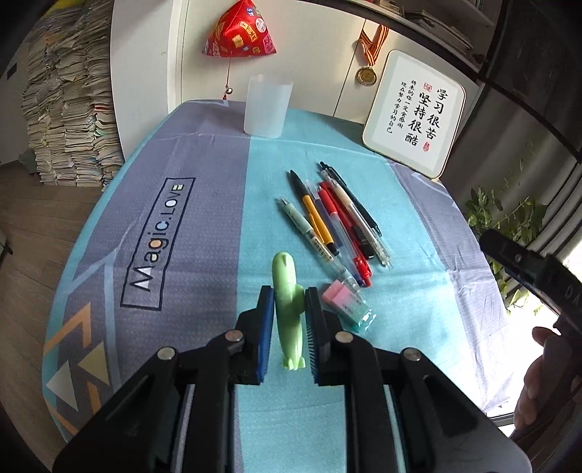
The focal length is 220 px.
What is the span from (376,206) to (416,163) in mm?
202

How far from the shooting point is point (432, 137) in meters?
0.357

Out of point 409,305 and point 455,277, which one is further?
point 455,277

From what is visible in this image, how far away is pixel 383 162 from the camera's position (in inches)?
14.60

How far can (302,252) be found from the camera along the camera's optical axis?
0.212 metres

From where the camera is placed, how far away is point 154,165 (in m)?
0.243

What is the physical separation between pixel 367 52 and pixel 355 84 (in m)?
0.123

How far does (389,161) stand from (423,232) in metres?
0.174

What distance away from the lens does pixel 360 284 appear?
198 millimetres

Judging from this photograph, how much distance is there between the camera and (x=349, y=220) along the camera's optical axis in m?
0.246

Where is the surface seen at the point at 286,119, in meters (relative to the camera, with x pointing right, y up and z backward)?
(-0.012, 0.235, -0.403)

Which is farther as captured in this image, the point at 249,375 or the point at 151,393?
the point at 249,375

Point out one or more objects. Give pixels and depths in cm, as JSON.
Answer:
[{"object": "pale green plastic whale-shaped highlighter", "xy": [288, 297], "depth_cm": 12.0}, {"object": "frosted white plastic cup", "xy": [267, 106], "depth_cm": 29.4}]

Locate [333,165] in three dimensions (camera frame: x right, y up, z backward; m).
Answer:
(0.062, 0.109, -0.323)

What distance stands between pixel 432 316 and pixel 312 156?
0.273 metres

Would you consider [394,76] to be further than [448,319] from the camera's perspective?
Yes

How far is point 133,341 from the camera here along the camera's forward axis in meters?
0.124

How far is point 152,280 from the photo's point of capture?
0.157 meters
